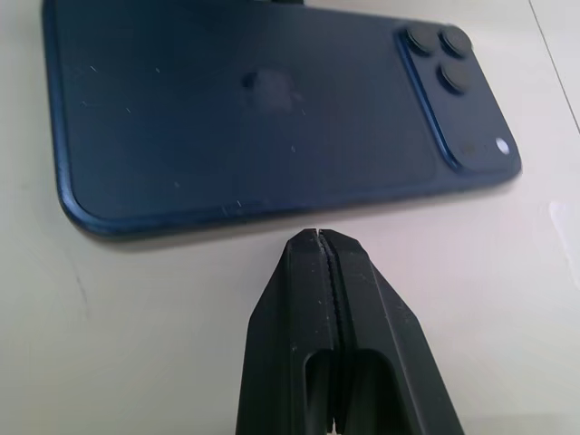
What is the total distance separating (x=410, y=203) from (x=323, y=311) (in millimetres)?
76

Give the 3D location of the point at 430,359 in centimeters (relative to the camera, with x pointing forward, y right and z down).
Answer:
(5.8, 2.3, 2.3)

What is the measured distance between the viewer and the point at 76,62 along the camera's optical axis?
8.9 centimetres

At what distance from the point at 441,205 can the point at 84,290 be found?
0.122m

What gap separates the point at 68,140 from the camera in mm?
87

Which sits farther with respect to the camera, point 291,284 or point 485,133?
point 485,133

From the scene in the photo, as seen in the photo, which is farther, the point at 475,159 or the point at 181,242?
the point at 475,159

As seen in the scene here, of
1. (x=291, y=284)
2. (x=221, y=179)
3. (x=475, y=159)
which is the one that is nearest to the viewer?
(x=291, y=284)

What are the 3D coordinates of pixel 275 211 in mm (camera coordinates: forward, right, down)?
(97, -3, -1)

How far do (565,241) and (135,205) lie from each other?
17.2 centimetres

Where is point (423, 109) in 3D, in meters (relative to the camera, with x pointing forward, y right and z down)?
(0.133, 0.052, -0.040)

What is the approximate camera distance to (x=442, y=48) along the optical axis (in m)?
0.152

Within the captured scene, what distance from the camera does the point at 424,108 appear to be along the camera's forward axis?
0.439 ft

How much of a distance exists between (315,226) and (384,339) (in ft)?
0.169

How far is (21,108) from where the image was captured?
94 mm

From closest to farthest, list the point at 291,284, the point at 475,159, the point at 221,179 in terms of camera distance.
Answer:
the point at 291,284 → the point at 221,179 → the point at 475,159

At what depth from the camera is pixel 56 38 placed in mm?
91

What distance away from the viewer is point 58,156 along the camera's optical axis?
0.087 meters

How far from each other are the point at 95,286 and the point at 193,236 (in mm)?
26

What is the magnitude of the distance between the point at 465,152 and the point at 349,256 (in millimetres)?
92

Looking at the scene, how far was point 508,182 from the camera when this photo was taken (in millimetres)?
148

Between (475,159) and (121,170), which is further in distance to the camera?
(475,159)

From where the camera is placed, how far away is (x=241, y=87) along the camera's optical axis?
105 millimetres
